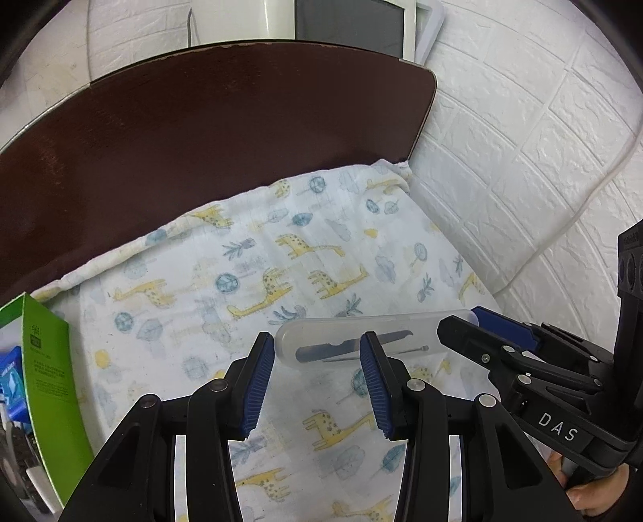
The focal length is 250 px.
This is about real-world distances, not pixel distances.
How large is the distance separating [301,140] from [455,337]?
0.22 metres

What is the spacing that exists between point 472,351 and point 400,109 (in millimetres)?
289

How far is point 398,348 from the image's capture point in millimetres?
137

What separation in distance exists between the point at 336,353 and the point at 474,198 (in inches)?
11.46

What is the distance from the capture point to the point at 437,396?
6.7 cm

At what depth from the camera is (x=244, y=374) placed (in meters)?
0.08

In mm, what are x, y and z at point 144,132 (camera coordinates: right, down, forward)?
(-129, -104, 126)

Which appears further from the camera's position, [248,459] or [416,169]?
[416,169]

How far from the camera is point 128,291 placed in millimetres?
168

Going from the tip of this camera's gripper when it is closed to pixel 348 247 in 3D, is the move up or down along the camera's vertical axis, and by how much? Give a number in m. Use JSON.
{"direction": "up", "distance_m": 0.059}

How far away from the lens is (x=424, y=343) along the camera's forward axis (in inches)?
5.46

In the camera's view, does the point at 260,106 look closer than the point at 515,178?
Yes

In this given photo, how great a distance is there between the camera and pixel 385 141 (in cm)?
29.1

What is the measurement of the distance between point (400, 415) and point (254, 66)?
0.746 ft

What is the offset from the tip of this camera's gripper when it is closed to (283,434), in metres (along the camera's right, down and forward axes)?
(-0.024, 0.075, 0.012)

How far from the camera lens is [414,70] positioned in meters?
0.20

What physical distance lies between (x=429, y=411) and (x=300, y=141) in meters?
0.25

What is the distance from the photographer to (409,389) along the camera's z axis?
0.07 m

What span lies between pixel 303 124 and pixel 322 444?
27.2 centimetres

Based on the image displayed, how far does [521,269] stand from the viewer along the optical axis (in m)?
0.25

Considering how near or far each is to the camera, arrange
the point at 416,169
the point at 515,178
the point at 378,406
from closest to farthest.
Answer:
the point at 378,406, the point at 515,178, the point at 416,169

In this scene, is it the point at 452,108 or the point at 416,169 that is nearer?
the point at 452,108

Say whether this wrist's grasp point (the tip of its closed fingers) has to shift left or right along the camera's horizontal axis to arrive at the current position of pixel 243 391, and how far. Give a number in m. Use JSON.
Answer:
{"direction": "left", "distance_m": 0.025}

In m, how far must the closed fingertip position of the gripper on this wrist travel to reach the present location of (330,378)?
0.06

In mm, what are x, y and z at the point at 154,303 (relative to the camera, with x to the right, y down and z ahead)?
(-135, 25, 169)

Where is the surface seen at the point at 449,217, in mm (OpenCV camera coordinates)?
(192, -82, 321)

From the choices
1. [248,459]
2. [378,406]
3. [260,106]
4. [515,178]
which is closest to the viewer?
[378,406]
